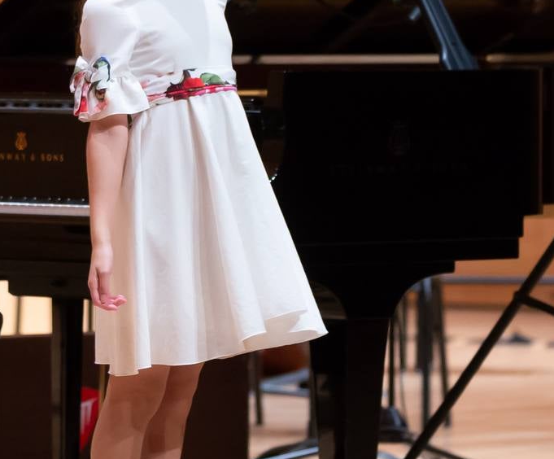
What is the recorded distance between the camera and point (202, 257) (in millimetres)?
6377

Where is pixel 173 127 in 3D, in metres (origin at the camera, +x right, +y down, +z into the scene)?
(-0.16, -0.16, 6.35)

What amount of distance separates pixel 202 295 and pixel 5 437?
89.9 inches

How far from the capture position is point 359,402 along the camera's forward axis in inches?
283

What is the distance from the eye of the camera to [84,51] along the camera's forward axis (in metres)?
6.42

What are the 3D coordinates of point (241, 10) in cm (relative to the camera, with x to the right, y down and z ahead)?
(-8, -47, 901)

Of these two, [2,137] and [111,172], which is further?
[2,137]

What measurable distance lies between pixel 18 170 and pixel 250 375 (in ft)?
16.2

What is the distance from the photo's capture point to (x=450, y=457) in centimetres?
1003

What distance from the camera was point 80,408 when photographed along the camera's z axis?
25.9ft

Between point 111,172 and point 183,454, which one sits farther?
point 183,454

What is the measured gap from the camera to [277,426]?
40.9 feet

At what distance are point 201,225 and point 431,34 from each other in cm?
150

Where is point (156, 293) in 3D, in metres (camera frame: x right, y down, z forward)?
(-0.18, 0.10, 6.33)

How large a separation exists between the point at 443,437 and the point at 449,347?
5179mm

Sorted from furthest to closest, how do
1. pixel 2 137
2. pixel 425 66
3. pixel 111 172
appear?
1. pixel 425 66
2. pixel 2 137
3. pixel 111 172

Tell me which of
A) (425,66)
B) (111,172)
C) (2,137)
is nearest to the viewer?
(111,172)

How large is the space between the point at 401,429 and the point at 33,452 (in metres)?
2.75

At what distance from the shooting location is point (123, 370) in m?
6.27

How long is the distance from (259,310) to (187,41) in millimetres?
425

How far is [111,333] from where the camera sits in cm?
635

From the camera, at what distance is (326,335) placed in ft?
23.2

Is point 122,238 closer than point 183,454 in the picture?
Yes
